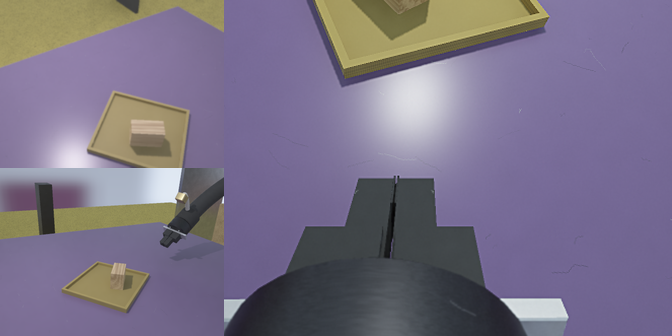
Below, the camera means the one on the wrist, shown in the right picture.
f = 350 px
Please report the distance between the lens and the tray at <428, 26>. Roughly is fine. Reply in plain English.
The depth is 26 cm.
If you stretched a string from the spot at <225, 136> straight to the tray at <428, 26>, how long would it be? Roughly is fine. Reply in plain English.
The distance is about 16 cm.
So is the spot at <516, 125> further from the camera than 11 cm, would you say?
Yes
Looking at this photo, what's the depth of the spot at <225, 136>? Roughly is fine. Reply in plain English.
Looks like 20 cm.
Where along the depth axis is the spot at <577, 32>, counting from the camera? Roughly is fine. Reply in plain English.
It's roughly 29 cm from the lens.
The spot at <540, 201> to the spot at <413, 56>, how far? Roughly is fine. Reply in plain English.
About 13 cm apart.
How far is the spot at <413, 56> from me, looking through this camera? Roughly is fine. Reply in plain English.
About 25 cm.
